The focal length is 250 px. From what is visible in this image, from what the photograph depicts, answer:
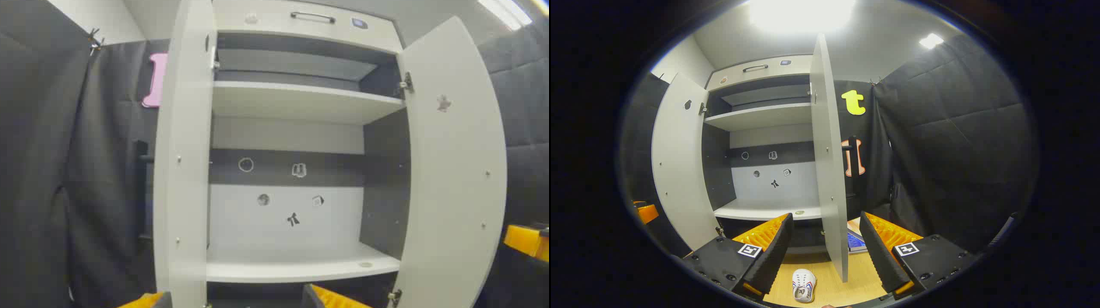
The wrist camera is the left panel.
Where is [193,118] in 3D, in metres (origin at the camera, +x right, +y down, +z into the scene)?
(-0.106, -0.054, 0.311)

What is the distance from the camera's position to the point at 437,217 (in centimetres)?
43.8

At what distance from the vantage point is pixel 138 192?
82.9 cm

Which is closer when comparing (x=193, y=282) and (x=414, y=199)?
(x=193, y=282)

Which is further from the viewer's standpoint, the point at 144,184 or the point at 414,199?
the point at 144,184

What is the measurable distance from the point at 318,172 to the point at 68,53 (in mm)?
1199

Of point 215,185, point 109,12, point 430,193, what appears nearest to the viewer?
point 430,193

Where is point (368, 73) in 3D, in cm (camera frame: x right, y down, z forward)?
(33.2, -32.1, 78.3)

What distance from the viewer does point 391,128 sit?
0.661m

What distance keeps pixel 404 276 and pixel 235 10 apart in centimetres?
88.2

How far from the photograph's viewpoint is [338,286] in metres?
0.671

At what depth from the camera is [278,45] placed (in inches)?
25.23

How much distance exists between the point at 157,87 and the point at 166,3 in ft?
5.074

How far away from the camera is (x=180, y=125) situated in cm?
25.2

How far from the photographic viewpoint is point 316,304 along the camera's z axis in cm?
11.6

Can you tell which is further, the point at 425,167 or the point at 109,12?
the point at 109,12

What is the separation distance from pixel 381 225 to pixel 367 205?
11.3 cm

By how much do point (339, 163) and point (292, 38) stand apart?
0.461 m

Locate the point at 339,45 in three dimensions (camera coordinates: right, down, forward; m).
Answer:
(0.191, -0.345, 0.623)

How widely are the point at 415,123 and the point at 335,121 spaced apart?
28.1 cm

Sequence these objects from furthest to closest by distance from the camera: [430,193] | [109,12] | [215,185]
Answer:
1. [109,12]
2. [215,185]
3. [430,193]

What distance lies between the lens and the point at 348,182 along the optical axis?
2.621ft

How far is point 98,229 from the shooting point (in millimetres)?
755
